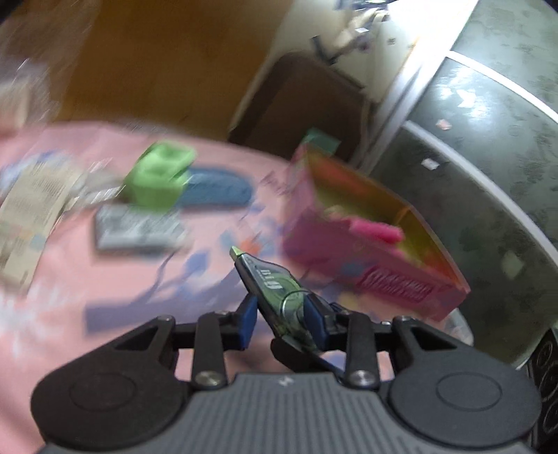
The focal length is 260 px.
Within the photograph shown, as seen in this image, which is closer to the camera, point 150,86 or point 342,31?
point 150,86

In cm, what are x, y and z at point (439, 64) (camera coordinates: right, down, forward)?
(43.9, -49.1, 51.0)

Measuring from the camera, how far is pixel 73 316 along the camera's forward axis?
4.71 inches

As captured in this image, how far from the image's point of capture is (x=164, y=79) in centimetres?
35.6

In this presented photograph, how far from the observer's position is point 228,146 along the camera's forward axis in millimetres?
476

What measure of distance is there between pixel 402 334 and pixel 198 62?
1.594 feet

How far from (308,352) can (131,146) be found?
1.178 ft

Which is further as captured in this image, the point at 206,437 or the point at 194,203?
the point at 194,203

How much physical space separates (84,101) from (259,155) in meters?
0.37

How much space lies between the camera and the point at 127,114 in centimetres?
36.6

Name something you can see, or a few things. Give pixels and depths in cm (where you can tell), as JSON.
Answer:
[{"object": "pink biscuit tin", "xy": [377, 276], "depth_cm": 29.4}, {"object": "grey packet", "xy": [140, 227], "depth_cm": 19.5}, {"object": "paper tag", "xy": [31, 206]}, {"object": "blue case", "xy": [216, 190], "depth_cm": 28.4}, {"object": "green see-through correction tape dispenser", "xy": [272, 283]}]

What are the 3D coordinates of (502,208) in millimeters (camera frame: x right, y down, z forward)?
(505, -69, 439)

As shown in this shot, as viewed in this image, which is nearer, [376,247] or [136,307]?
[136,307]

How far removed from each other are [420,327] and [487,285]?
585 millimetres

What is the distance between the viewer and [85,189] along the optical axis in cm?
20.6

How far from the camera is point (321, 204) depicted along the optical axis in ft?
1.50

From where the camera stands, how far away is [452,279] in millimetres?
368

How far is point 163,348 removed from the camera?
2.82 inches
